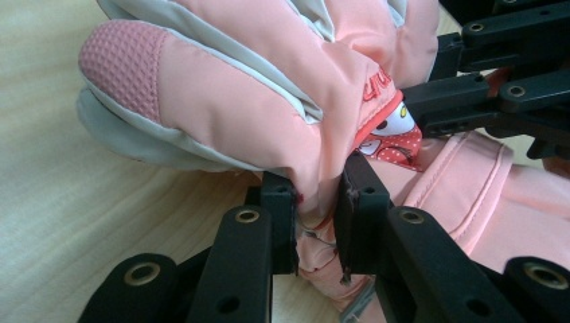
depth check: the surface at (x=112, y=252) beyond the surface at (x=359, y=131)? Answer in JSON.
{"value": true}
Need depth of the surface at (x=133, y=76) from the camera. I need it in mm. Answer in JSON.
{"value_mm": 70}
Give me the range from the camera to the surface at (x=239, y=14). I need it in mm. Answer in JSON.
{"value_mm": 73}
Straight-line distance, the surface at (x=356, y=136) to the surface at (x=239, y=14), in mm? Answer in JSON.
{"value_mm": 48}
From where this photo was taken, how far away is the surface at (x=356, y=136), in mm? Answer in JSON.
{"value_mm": 91}
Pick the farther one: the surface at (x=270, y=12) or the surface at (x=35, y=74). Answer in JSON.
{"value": "surface at (x=35, y=74)"}
